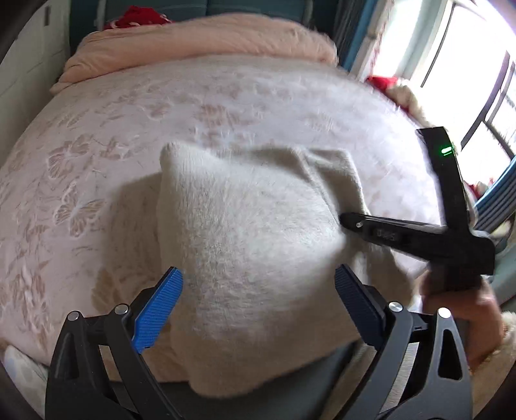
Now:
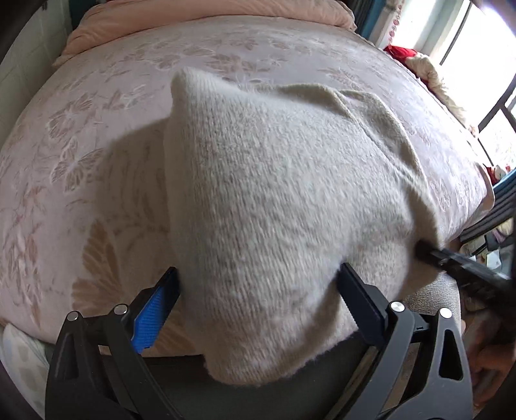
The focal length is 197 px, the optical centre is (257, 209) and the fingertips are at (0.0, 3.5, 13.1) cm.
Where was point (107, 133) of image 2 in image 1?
[106, 184]
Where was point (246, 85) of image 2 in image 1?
[224, 150]
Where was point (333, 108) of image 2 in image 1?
[297, 172]
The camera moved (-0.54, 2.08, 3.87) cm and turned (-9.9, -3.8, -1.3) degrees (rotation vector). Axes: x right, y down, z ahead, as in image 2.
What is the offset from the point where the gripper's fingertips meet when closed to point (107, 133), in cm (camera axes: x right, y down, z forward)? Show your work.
In image 1: (106, 184)
Lens distortion: too large to triangulate
Depth ≈ 20.0 cm
Right of the camera ≈ -20.8 cm
Down from the camera ≈ -10.5 cm
From the fingertips = (right, down, depth) − fingertips = (-20.8, -10.5, 20.0) − (0.0, 3.5, 13.1) = (-20.8, -14.0, 6.9) cm
Would the fingertips close on that exact spot? no
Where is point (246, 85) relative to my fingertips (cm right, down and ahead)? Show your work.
In image 1: (224, 150)
Lens distortion: too large to triangulate
Depth ≈ 26.0 cm
Right of the camera ≈ -1.7 cm
Down from the camera ≈ -19.1 cm
From the fingertips = (right, down, depth) − fingertips = (-1.7, -19.1, 26.0) − (0.0, 3.5, 13.1) = (-1.7, -22.6, 12.9) cm
Would the fingertips close on that exact spot? no
